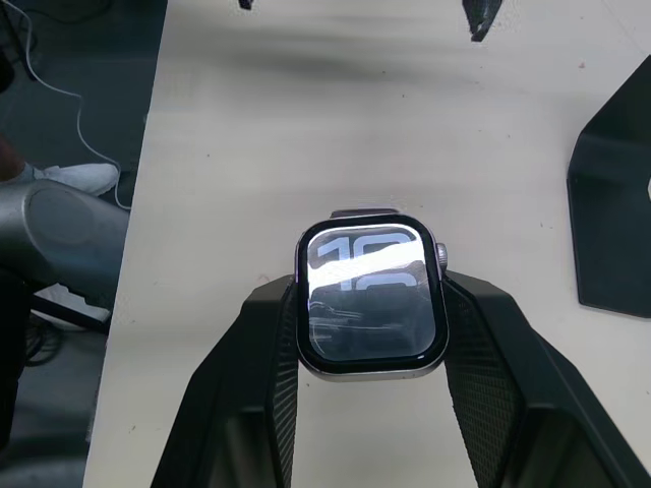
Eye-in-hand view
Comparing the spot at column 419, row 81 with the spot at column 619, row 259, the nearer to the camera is the spot at column 619, row 259.
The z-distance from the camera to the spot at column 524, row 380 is 0.059 metres.
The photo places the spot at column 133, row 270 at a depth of 0.204 metres.
